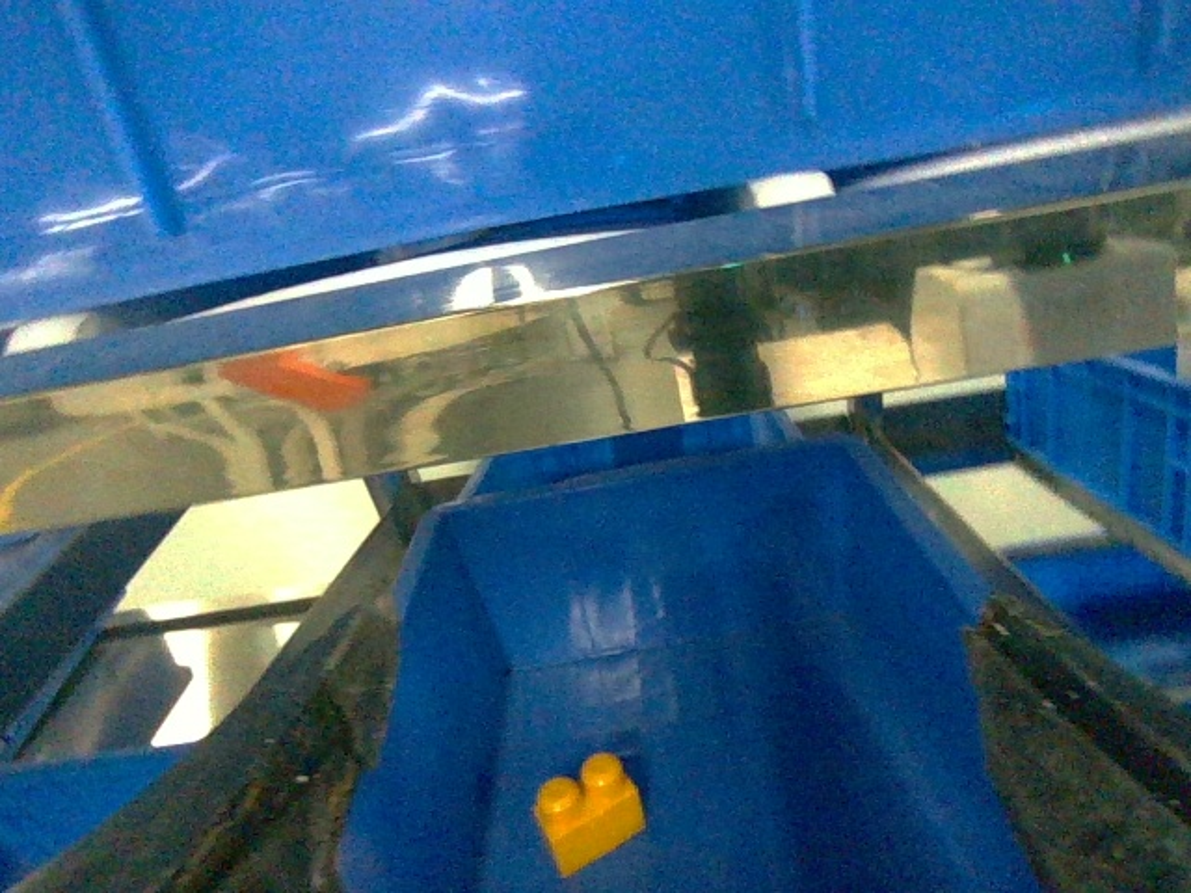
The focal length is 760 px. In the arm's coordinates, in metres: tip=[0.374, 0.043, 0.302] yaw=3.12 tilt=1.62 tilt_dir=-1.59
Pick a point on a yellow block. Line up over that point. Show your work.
Yellow block: pixel (590, 812)
Spot straight below the gripper: below the image
Error right in the image: about -0.074 m
Error up in the image: about 0.236 m
Image right, in the arm's axes = (cos(yaw), sin(yaw)) = (cos(3.12), sin(3.12)) = (-1.000, 0.022)
Image up, in the arm's axes = (-sin(yaw), cos(yaw)) = (-0.022, -1.000)
Move = error right * image right + error up * image up = -0.074 * (-1.000, 0.022) + 0.236 * (-0.022, -1.000) = (0.069, -0.238) m
Target = tip + move = (0.374, 0.043) + (0.069, -0.238) = (0.443, -0.195) m
Length of the move = sqrt(0.069^2 + (-0.238)^2) = 0.248 m
Lined up to begin with (within 0.02 m)? 0.248 >= 0.02, so no
